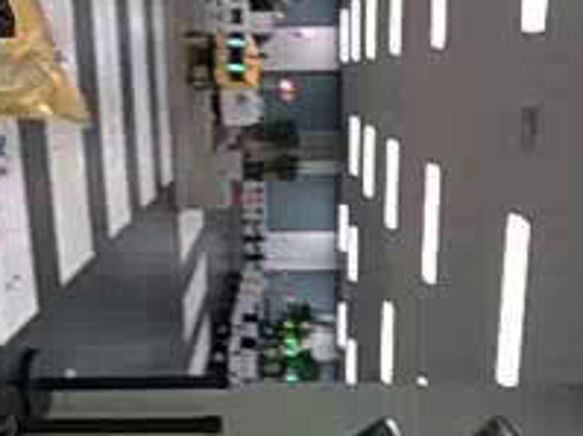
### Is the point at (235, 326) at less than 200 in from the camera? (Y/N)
N

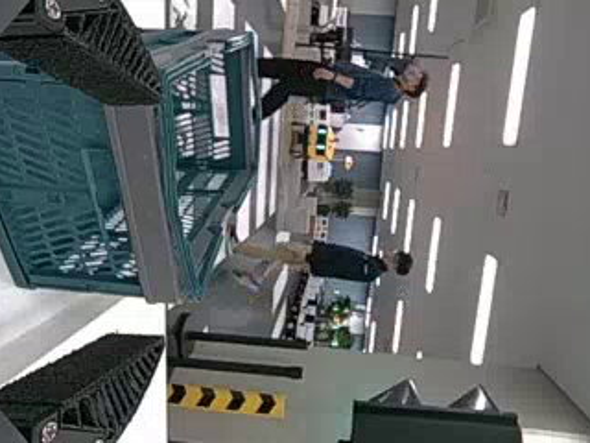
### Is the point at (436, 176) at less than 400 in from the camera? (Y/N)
Y

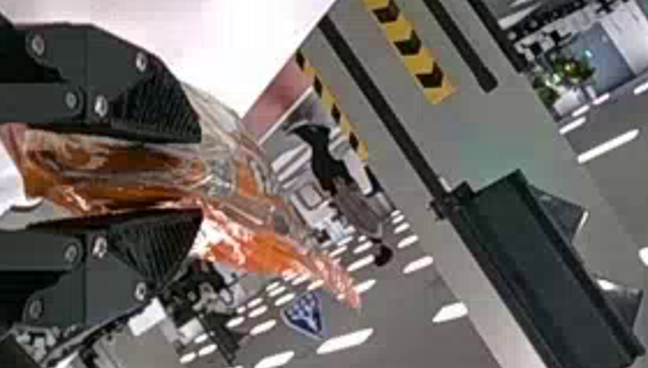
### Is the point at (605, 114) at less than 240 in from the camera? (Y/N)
N

